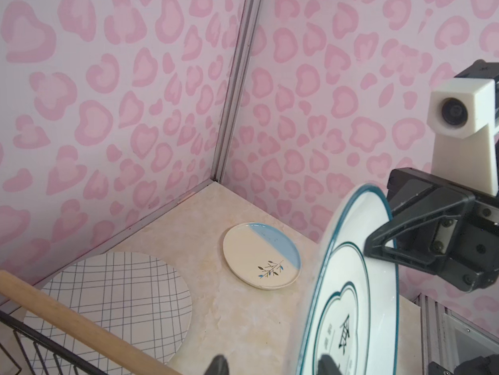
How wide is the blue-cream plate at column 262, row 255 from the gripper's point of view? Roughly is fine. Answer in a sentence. Width-wise, the blue-cream plate at column 262, row 255 comes in at 205 mm.
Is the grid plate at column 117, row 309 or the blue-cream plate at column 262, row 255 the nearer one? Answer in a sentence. In this photo, of the grid plate at column 117, row 309 and the blue-cream plate at column 262, row 255, the one closer to the camera is the grid plate.
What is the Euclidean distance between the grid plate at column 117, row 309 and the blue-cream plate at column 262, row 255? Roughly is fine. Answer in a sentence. In the real scene, the grid plate at column 117, row 309 and the blue-cream plate at column 262, row 255 are separated by 334 mm, point to point.
